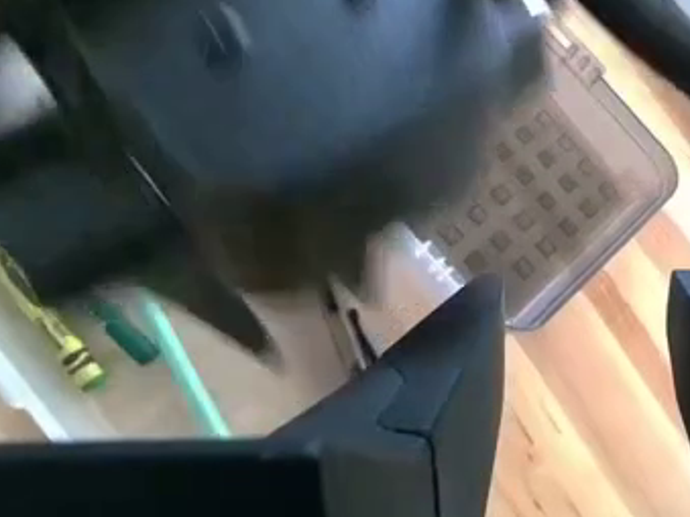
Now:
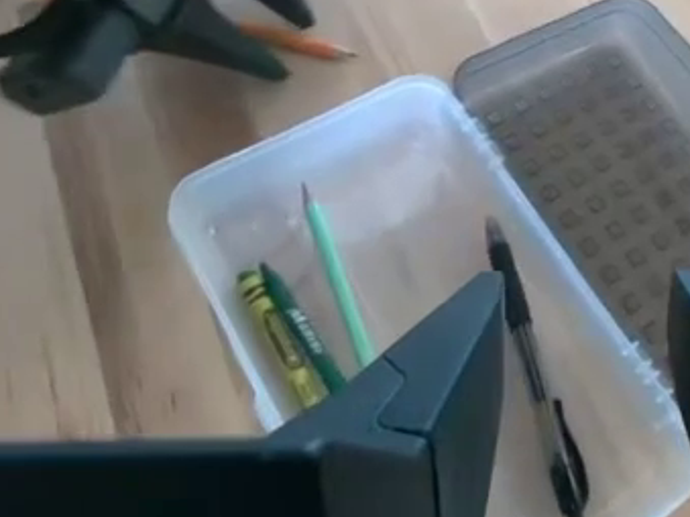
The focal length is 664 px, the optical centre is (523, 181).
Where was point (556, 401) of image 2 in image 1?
[353, 311]
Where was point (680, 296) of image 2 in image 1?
on the gripper
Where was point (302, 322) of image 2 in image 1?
hidden
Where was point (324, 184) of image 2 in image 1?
hidden
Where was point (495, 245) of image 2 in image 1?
hidden
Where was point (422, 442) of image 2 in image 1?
on the gripper
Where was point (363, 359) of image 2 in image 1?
[126, 290]
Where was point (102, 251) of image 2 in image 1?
out of view
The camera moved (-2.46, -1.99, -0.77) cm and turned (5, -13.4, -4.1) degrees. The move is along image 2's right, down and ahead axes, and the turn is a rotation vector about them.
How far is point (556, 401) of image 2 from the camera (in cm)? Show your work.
In image 1: (353, 311)
Lens distortion: small
With the camera's turn undone = (353, 311) rotated by (-5, 13.4, 4.1) degrees = (499, 360)
Disparity in x = 499 - 556 = -57 px
Pixels from centre = 499 - 523 = -24 px
Depth = (focal length * move right - pixels from centre * move ahead) / disparity = (664 * (-2.46) - (-24) * (-0.77)) / (-57) = (-1633.44 - 18.48) / (-57) = -1651.92 / (-57) = 29.0 cm
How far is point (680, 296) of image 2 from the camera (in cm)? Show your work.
In image 1: it moves with the camera, so can't triangulate
Depth: about 9.5 cm
